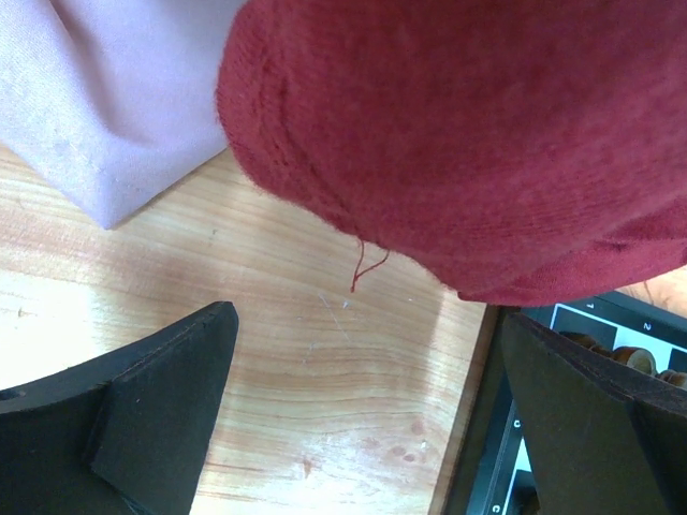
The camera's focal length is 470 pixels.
Based on this wrist cam shot, is the pink garment at (82, 75) left of where the TCP is now?
Options: Yes | No
Yes
Would the pink garment at (82, 75) remain out ahead of the end effector after it moves 18 millimetres forward?
Options: Yes | No
Yes
